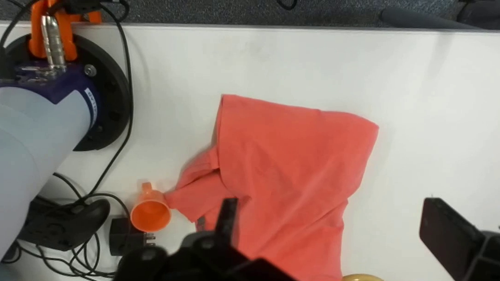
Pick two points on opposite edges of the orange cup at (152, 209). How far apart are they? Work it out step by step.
Physical span ≈ 6.6 cm
Edge pixels: (144, 232), (159, 191)
Apparent span = √((159 − 144)² + (232 − 191)²) = 44 px
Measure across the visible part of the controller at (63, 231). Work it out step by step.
Physical span ≈ 7.3 cm
Edge pixels: (62, 251), (65, 204)
Apparent span = √((65 − 62)² + (251 − 204)²) = 47 px
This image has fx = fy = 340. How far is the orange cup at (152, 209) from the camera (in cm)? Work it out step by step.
Distance from the camera = focal length × physical span ÷ apparent span = 340 × 6.6 ÷ 44 = 51.0 cm
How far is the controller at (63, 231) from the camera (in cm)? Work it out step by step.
Distance from the camera = focal length × physical span ÷ apparent span = 340 × 7.3 ÷ 47 = 52.8 cm
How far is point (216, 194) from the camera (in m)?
0.526
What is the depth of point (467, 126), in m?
0.536
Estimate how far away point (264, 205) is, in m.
0.528
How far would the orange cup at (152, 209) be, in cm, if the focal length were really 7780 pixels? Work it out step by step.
Distance from the camera = focal length × physical span ÷ apparent span = 7780 × 6.6 ÷ 44 = 1167.0 cm
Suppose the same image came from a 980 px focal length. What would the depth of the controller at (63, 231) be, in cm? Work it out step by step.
Distance from the camera = focal length × physical span ÷ apparent span = 980 × 7.3 ÷ 47 = 152.2 cm
